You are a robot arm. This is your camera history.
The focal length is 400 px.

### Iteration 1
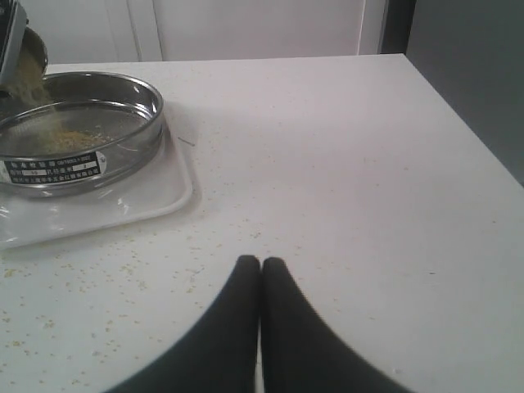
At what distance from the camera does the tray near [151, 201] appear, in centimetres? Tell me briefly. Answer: Roughly 39.1 cm from the viewpoint.
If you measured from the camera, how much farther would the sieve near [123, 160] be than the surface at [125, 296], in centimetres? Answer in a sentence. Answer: Depth difference is 8.6 cm.
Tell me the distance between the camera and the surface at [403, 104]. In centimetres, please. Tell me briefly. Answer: Depth: 53.9 cm.
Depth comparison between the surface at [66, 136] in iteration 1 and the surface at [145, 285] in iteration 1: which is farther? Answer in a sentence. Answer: It's the surface at [66, 136] in iteration 1.

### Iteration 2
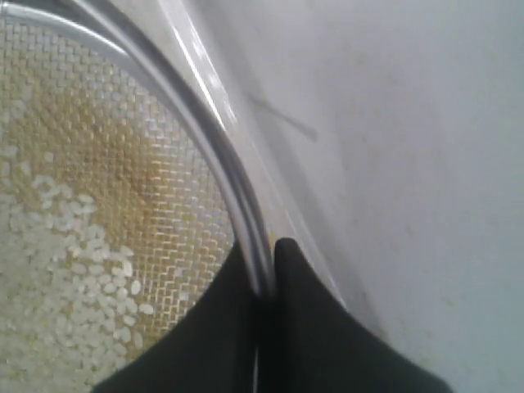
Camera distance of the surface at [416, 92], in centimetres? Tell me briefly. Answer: Looks like 18.0 cm.
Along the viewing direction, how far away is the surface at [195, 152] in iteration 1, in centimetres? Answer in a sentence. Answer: It's 46.3 cm away.
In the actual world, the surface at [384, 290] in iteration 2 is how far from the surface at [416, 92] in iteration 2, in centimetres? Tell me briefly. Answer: Approximately 8.9 cm.
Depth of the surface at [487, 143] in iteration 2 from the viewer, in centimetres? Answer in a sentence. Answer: I'd say 17.5 cm.
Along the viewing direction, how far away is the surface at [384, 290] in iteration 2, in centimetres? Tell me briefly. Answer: Looks like 18.0 cm.
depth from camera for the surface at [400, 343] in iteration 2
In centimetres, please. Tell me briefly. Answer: About 17.8 cm from the camera.
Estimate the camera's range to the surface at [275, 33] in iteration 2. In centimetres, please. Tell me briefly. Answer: Approximately 19.1 cm.
